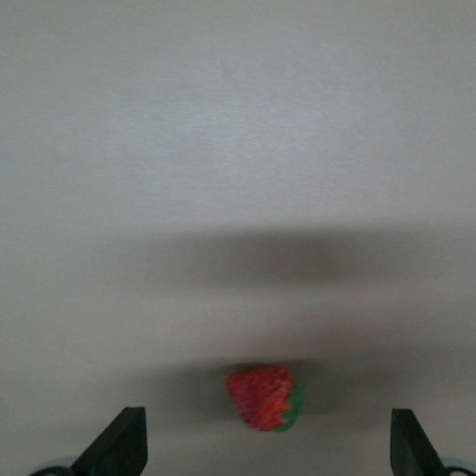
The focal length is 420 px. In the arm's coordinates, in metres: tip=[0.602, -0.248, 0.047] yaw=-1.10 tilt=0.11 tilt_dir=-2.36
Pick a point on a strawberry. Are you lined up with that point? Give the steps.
Strawberry: at (267, 397)
Going straight down, the gripper lands at: (272, 370)
Offset right in the image ≈ -0.002 m
Offset up in the image ≈ -0.009 m
Image right, in the arm's axes = (cos(yaw), sin(yaw)) = (cos(-1.10), sin(-1.10)) = (0.454, -0.891)
Image up, in the arm's axes = (-sin(yaw), cos(yaw)) = (0.891, 0.454)
Move = offset right × image right + offset up × image up = -0.002 × (0.454, -0.891) + (-0.009) × (0.891, 0.454) = (-0.009, -0.002) m
New position = tip + move = (0.602, -0.248) + (-0.009, -0.002) = (0.593, -0.250) m
Length of the move = √((-0.009)² + (-0.002)²) = 0.009 m
Lined up (within 0.02 m)? 0.009 < 0.02, so yes
